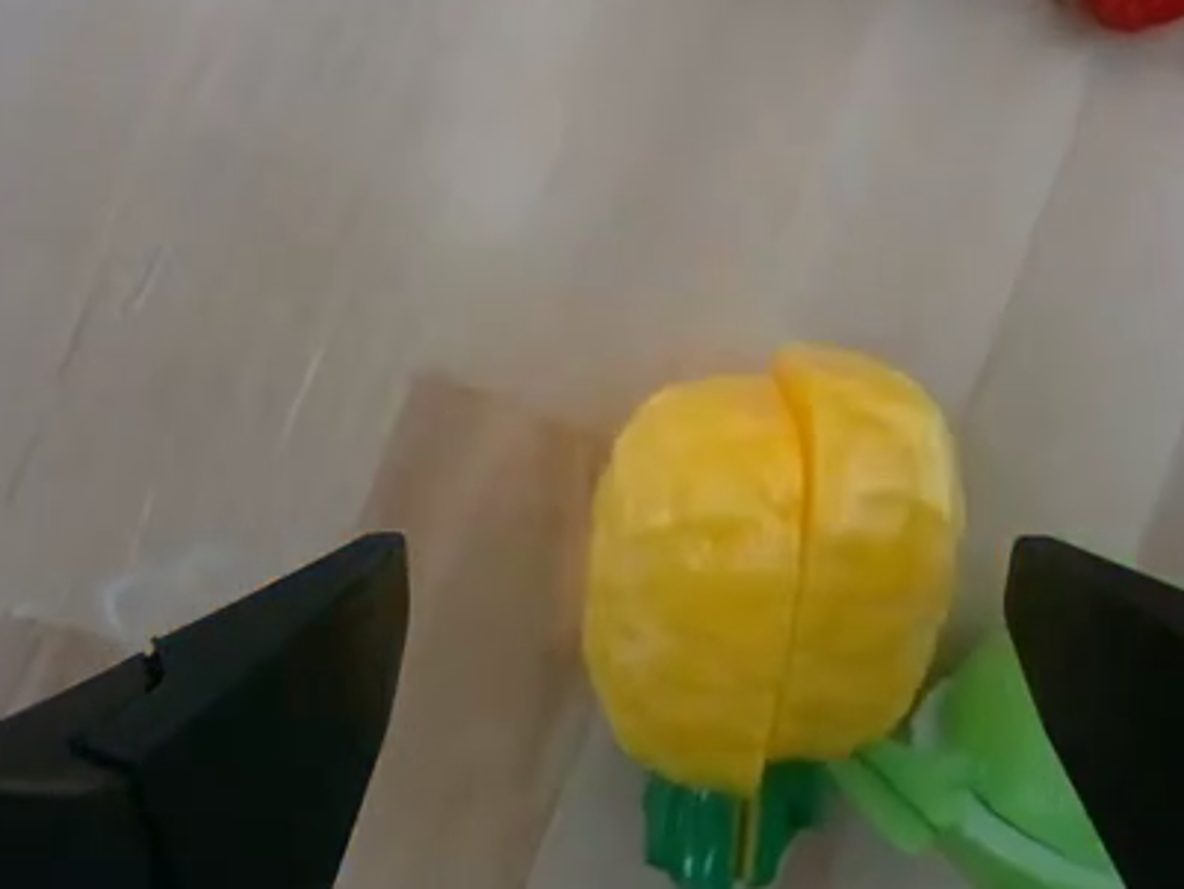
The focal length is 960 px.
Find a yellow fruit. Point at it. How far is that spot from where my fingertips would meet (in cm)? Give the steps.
Where the fingertips would meet: pixel (714, 575), depth ≈ 11.0 cm
Yellow fruit: pixel (778, 518), depth ≈ 12.1 cm
Ahead = object depth − fingertip depth = 12.1 − 11.0 = 1.1 cm
Right of the fingertips ≈ 0.9 cm
Down from the fingertips ≈ -0.5 cm
Distance = √(ahead² + right² + down²) = √(1.1² + 0.9² + (-0.5)²) = 1.5 cm
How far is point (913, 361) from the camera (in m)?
0.16
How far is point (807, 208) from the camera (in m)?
0.15
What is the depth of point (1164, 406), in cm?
18.0
